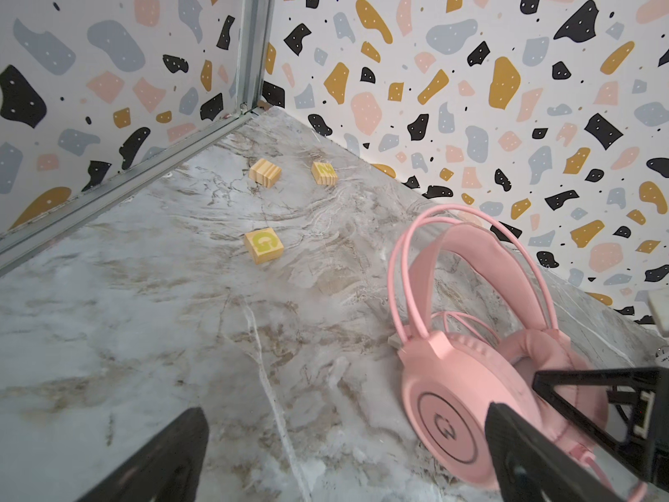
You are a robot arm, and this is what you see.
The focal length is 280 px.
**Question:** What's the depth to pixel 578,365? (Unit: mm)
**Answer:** 227 mm.

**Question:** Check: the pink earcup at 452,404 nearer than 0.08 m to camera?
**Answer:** no

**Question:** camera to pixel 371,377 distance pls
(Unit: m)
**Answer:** Estimated at 0.255 m.

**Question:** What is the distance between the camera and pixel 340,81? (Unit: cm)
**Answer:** Estimated at 47.5 cm.

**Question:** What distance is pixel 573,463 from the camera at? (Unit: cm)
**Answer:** Approximately 6.3 cm.

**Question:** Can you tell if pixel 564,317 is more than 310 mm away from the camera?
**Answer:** yes

